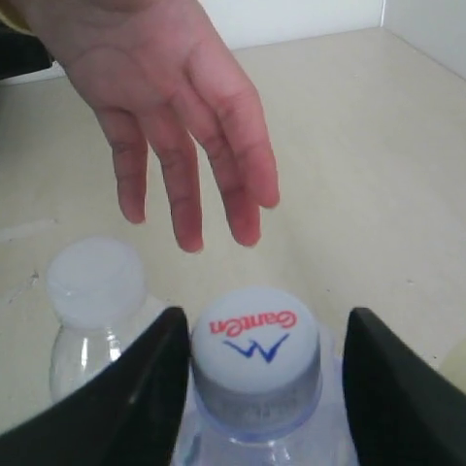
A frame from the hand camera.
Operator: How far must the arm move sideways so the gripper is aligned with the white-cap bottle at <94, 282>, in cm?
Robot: left by 6.0 cm
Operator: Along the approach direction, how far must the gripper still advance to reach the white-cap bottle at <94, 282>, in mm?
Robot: 47 mm
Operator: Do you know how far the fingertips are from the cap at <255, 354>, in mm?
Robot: 8 mm
